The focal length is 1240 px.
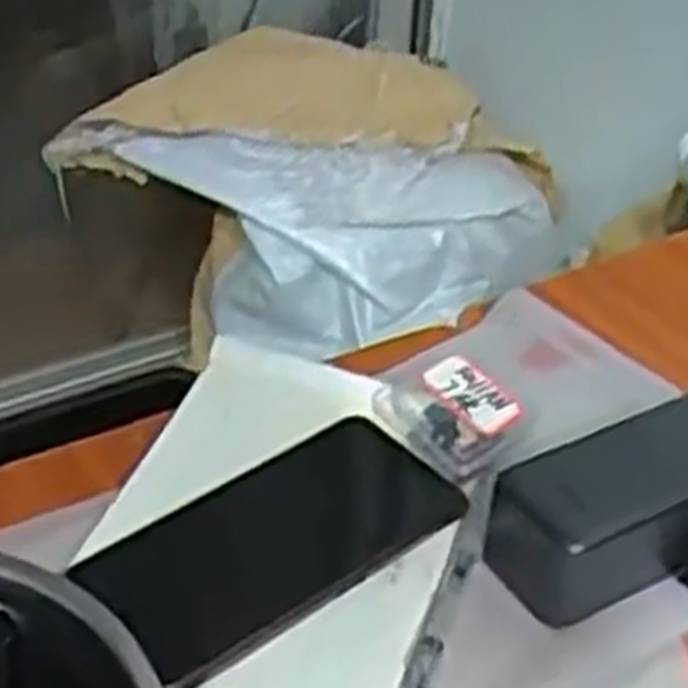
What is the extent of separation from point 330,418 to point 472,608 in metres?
0.116

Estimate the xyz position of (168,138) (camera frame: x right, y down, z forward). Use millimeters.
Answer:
(-165, -193, 1158)

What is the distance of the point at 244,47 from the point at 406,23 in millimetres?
202

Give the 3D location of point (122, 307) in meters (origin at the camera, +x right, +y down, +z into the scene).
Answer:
(-0.270, -0.045, 1.512)

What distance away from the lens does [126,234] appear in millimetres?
1355

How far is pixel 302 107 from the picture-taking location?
118.6cm

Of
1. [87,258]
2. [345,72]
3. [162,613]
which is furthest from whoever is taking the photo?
[87,258]

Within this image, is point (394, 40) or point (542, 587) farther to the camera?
point (394, 40)

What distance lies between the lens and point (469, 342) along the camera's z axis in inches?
25.85

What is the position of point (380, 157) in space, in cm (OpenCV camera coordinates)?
(3.4, -17.1, 113.8)

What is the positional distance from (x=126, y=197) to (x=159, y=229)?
6.2 centimetres

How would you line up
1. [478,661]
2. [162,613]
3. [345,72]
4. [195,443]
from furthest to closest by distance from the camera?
[345,72] → [162,613] → [195,443] → [478,661]

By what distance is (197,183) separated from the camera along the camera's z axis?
47.41 inches

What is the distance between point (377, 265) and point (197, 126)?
0.700ft

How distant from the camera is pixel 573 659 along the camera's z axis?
50.3 centimetres

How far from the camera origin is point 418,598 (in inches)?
20.28

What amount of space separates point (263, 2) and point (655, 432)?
1.020 m

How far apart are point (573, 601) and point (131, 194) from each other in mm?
864

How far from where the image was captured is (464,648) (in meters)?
0.501

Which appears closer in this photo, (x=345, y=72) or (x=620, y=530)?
(x=620, y=530)

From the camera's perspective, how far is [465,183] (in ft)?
3.856

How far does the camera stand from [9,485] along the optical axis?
0.571 meters

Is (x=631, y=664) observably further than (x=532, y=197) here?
No
